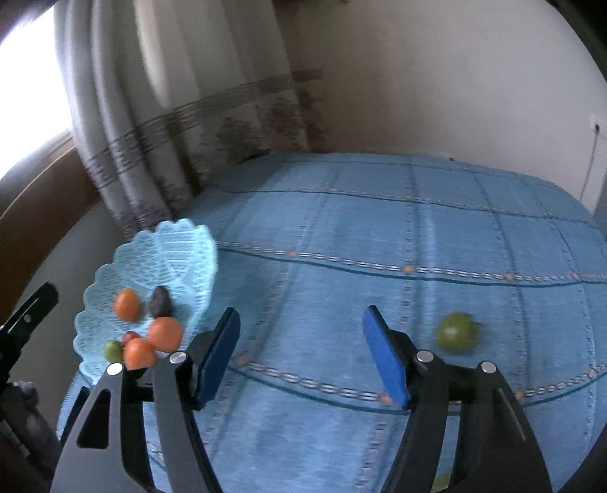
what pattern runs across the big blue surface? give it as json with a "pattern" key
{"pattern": "denim-look patchwork with stitched seam lines"}
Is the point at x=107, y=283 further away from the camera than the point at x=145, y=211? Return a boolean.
false
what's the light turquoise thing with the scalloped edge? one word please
basket
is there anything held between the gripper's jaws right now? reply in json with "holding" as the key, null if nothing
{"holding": null}
